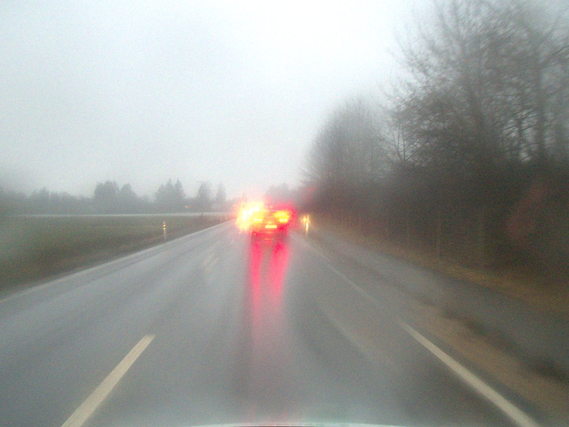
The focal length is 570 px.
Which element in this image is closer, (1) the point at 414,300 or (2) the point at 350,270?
(1) the point at 414,300

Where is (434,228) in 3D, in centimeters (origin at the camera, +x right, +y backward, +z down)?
(707, -2724, 70)

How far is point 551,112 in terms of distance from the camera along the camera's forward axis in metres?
17.3

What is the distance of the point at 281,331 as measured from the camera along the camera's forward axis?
24.2 feet

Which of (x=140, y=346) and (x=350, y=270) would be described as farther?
(x=350, y=270)

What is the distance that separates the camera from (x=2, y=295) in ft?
37.7

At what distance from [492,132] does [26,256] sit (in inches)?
816

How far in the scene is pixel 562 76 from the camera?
17.0m

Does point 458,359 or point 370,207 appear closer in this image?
point 458,359

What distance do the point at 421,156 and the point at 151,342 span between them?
47.0 ft

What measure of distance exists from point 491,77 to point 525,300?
8432mm

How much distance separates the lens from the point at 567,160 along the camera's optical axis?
18542mm

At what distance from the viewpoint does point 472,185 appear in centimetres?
2005

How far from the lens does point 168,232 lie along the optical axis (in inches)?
1349

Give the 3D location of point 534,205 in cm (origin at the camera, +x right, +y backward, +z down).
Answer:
(738, -1710, -21)

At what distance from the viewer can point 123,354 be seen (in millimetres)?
6042

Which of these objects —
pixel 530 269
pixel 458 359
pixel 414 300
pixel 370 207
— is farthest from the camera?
pixel 370 207

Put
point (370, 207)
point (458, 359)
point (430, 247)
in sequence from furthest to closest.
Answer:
point (370, 207) > point (430, 247) > point (458, 359)

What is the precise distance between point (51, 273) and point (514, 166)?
51.2 feet

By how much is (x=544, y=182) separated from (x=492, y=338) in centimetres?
1213

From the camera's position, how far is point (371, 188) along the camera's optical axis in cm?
4310

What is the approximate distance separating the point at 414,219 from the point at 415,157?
11.5 metres

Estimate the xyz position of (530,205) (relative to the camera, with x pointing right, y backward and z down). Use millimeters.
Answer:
(7225, -17041, -214)
